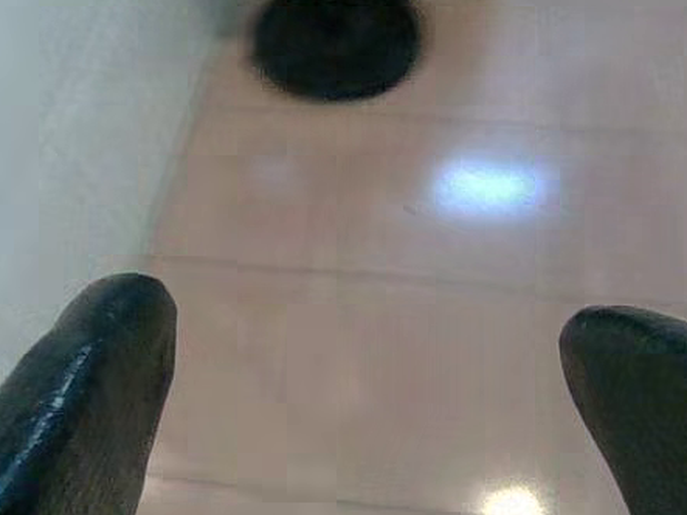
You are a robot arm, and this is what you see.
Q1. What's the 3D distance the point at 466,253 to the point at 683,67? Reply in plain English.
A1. Roughly 45.9 cm in a straight line.

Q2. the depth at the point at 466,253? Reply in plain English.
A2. The depth is 84.5 cm.

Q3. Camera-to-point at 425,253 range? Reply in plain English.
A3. It's 84.7 cm away.

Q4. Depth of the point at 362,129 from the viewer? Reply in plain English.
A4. The point at 362,129 sits about 93.2 cm away.

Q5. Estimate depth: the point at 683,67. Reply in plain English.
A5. 95.2 cm, roughly.

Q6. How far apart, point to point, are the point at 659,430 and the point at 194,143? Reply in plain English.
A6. The distance is about 92.4 cm.

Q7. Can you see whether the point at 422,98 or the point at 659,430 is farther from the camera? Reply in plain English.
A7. The farther one is the point at 422,98.

